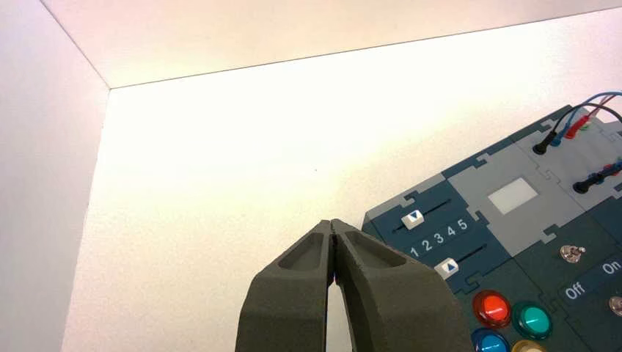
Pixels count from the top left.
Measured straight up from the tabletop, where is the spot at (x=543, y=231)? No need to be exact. It's 0.09 m up.
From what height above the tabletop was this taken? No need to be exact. It's 0.41 m up.
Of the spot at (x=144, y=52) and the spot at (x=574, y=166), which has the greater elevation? It's the spot at (x=574, y=166).
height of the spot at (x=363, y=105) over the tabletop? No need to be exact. Its height is 0.00 m.
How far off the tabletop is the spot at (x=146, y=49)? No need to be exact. It's 0.06 m up.
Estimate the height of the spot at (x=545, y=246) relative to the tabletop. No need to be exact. It's 0.09 m up.
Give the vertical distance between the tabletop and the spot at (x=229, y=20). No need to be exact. It's 0.09 m up.
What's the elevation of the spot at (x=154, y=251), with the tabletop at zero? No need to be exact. Its height is 0.00 m.
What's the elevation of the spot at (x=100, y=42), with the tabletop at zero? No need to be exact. Its height is 0.09 m.
